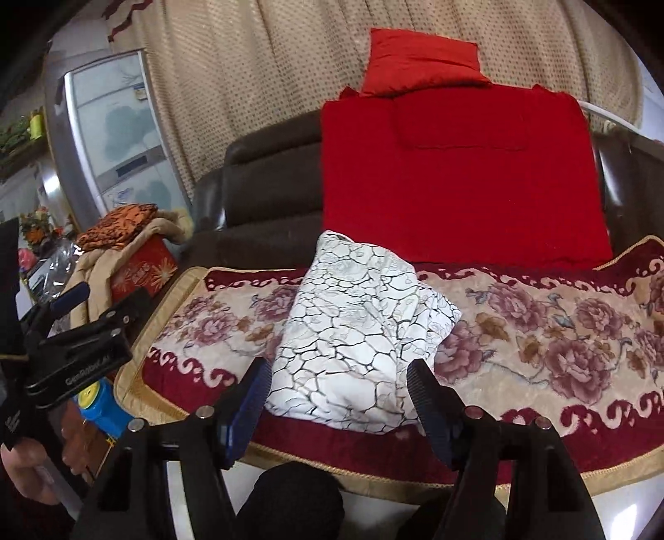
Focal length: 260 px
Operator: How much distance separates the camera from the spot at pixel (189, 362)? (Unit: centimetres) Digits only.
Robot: 50
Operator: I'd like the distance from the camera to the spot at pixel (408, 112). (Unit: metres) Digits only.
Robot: 0.59
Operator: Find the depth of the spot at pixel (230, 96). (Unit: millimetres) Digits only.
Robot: 801
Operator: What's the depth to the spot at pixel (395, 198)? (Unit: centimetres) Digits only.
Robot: 64
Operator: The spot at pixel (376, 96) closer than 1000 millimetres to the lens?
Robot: Yes.
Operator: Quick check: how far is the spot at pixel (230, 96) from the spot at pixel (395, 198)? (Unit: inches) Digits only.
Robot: 35
